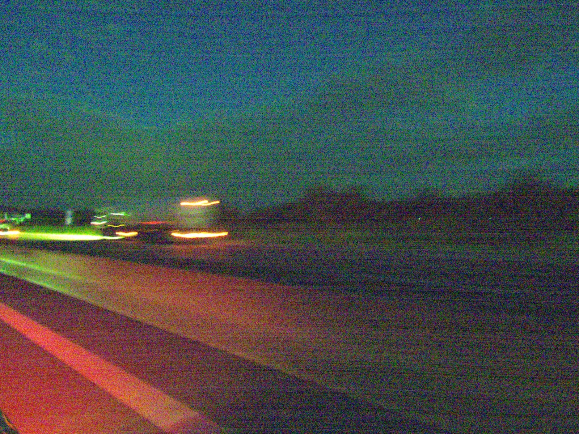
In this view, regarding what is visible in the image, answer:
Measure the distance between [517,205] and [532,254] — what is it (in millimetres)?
11547

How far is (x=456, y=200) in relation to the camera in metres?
28.5

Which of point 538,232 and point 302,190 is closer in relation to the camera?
point 538,232

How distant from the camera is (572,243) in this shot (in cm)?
1894

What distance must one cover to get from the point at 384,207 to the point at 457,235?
1140 cm

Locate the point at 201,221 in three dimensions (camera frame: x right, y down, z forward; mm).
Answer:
(-5705, 270, 23003)

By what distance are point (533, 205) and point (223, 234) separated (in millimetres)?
21299

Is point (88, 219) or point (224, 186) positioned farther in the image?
point (88, 219)

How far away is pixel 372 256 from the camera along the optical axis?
54.3ft

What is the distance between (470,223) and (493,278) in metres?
16.4

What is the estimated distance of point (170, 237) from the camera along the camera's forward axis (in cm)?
2505

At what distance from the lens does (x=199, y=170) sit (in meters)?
23.0

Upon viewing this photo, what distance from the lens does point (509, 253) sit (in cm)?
1856

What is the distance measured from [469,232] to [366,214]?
42.9ft

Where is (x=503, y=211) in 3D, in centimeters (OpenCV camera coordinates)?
(1559, -42, 2756)

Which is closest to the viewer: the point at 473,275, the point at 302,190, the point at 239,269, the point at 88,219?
the point at 473,275

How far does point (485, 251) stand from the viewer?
1954 cm

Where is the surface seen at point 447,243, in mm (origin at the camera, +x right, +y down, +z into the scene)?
(9754, 1582, 23246)

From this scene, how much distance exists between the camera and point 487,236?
74.3 feet

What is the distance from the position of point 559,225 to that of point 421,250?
902 cm

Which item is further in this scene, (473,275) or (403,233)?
(403,233)

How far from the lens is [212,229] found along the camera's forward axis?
2371 cm

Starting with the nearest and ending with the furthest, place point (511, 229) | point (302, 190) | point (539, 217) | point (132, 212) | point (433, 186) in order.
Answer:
point (511, 229) < point (539, 217) < point (132, 212) < point (433, 186) < point (302, 190)
